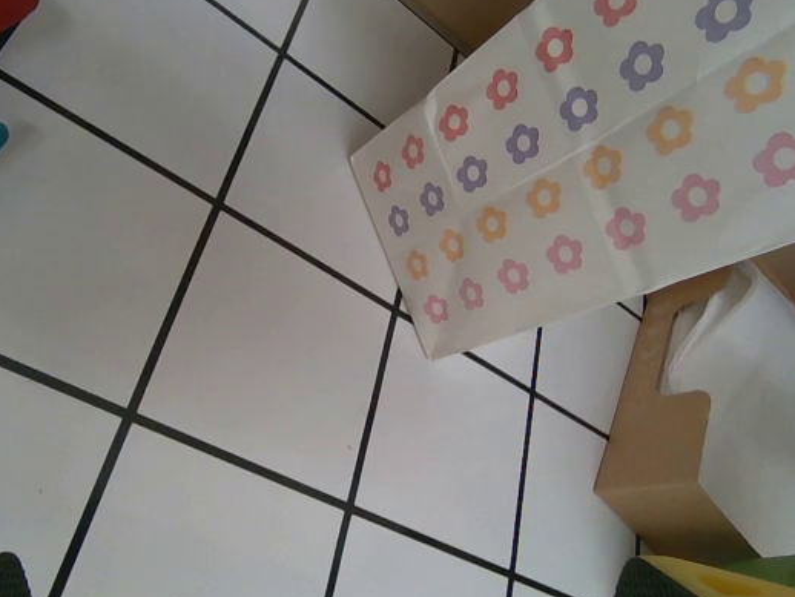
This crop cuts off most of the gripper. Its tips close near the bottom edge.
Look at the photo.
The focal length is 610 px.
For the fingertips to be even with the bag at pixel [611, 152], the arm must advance 0.148 meters.
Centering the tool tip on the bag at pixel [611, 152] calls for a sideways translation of 0.100 meters right.
